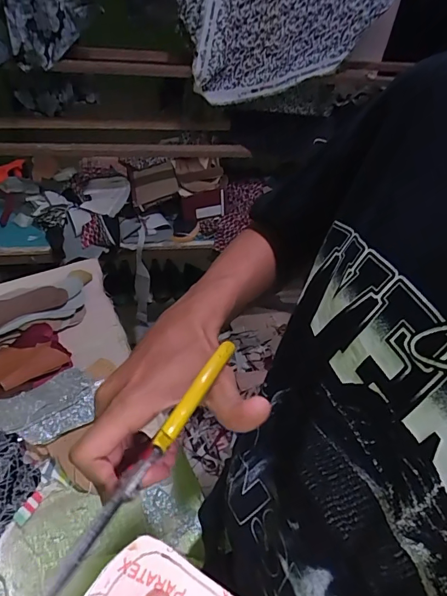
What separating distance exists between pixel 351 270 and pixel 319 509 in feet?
0.540

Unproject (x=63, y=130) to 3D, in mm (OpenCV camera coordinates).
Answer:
(-496, -521, 1273)

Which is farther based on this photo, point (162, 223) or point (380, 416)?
point (162, 223)

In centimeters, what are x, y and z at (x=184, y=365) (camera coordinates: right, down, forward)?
(-2.7, 4.6, 29.1)

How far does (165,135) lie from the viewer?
132.3 centimetres

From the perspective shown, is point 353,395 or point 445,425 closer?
point 445,425

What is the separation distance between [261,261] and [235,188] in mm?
996

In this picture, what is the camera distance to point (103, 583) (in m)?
0.197

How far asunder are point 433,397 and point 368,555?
0.391ft

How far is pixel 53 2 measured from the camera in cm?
83.4

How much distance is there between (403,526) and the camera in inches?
9.30

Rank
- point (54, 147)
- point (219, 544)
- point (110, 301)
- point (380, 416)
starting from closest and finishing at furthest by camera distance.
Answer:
1. point (380, 416)
2. point (219, 544)
3. point (110, 301)
4. point (54, 147)

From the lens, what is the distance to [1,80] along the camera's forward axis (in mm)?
986

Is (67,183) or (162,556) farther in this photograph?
(67,183)

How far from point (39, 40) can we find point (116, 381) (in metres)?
0.927

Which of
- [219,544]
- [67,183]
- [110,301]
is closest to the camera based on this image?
[219,544]

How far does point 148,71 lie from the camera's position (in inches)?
41.56

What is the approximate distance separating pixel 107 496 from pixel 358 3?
1.123 m

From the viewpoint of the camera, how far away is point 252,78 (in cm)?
104.2

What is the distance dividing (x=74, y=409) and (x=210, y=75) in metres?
0.816

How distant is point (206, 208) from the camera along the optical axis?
4.276 ft

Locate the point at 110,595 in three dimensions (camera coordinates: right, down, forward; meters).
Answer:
(-0.052, 0.137, 0.196)

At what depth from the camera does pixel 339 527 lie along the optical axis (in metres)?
0.281
